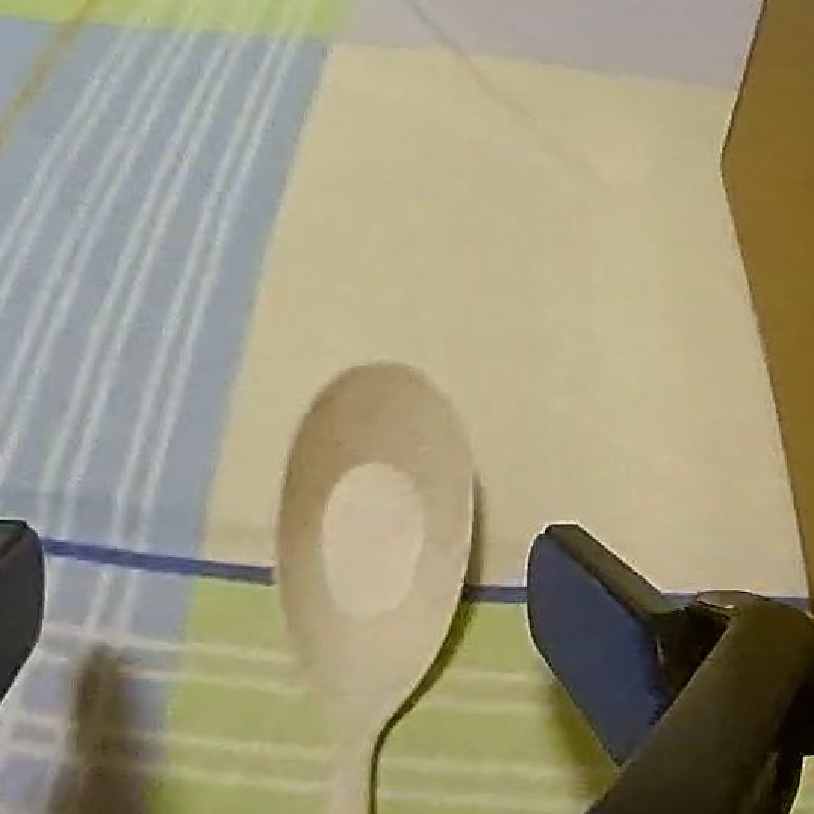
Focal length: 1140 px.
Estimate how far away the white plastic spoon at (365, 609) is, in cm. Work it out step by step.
Real size ≈ 2.9 cm
Endpoints: (283, 605), (454, 615)
Size in pixels = √((454 − 283)² + (615 − 605)²) = 171 px
Distance = focal length × real size ÷ size in pixels = 1140 × 2.9 ÷ 171 = 19.3 cm
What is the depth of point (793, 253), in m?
0.218
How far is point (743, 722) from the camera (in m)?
0.075
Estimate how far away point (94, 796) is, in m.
0.161
